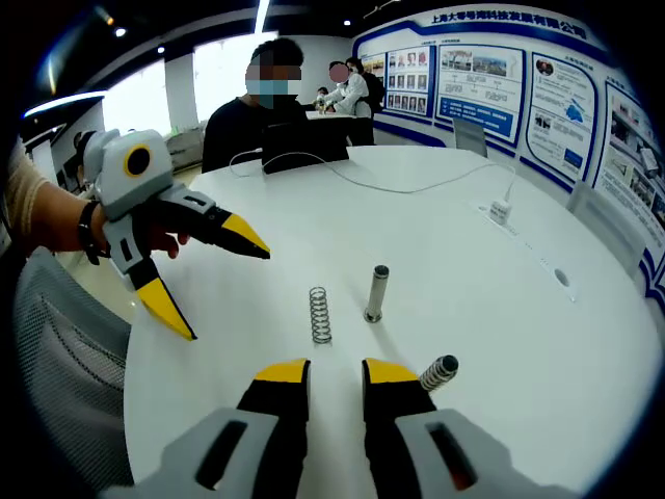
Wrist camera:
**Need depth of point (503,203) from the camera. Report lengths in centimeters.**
29.8 centimeters

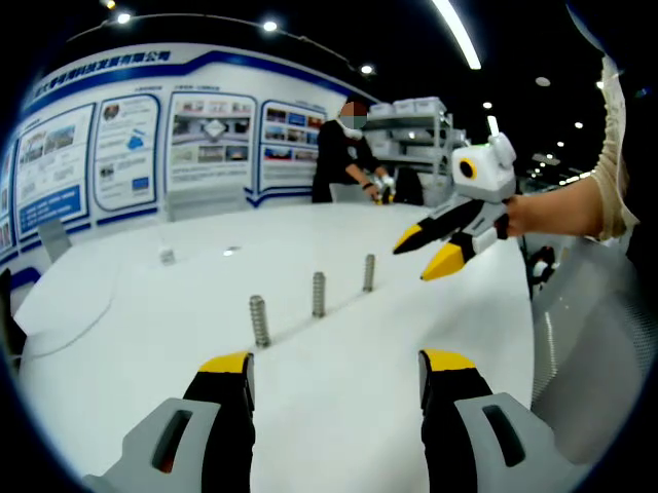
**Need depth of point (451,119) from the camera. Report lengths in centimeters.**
213.6 centimeters

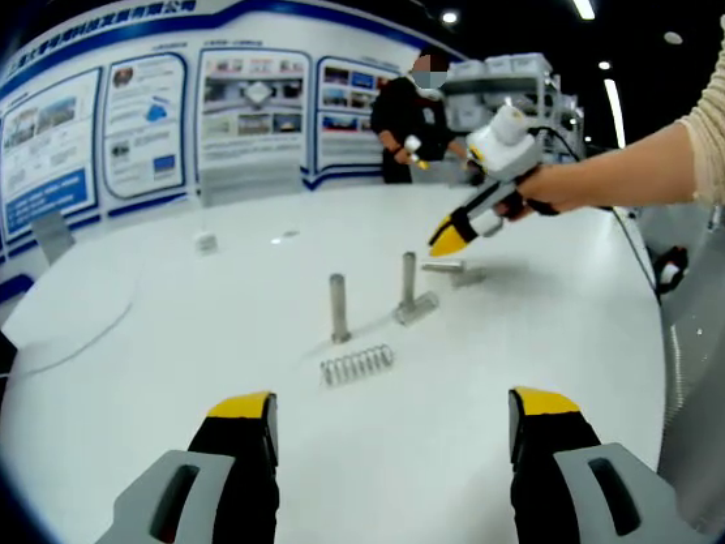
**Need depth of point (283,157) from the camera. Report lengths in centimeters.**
205.5 centimeters

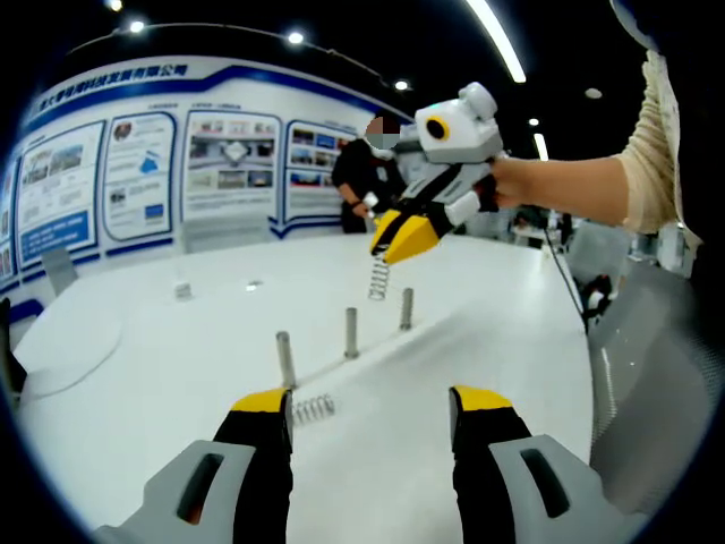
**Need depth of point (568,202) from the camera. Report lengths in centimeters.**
19.7 centimeters

